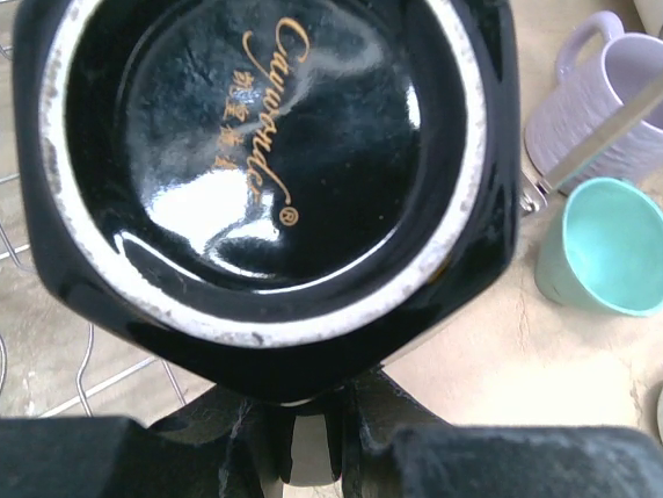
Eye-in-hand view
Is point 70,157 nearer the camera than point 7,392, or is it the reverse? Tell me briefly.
Point 70,157 is in front.
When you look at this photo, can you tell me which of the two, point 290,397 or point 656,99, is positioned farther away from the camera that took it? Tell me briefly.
That's point 656,99.
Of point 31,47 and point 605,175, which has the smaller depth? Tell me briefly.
Looks like point 31,47.
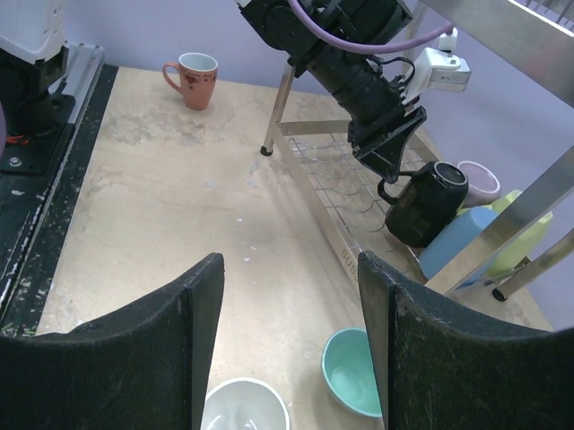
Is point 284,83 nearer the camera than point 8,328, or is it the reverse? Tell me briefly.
Point 8,328 is in front.
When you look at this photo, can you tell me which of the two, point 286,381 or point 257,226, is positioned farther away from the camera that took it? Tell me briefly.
That's point 257,226.
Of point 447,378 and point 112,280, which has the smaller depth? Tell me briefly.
Looks like point 447,378.
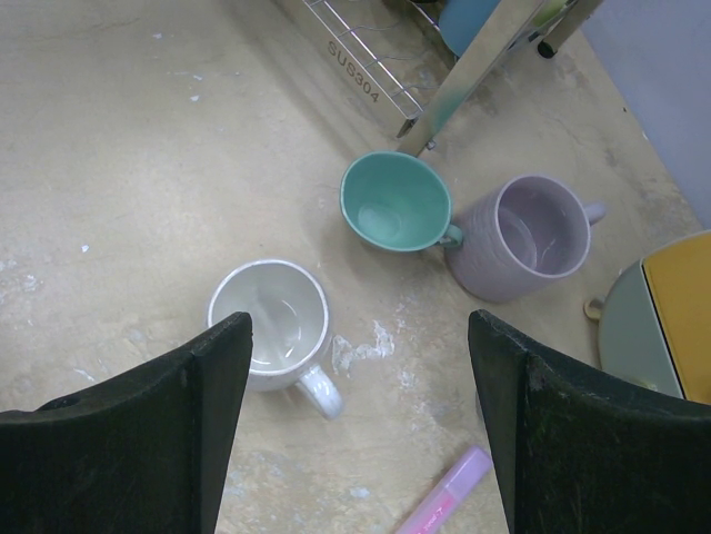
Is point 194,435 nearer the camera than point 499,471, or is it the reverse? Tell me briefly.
Point 194,435 is in front.
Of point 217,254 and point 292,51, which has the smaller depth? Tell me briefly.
Looks like point 217,254.
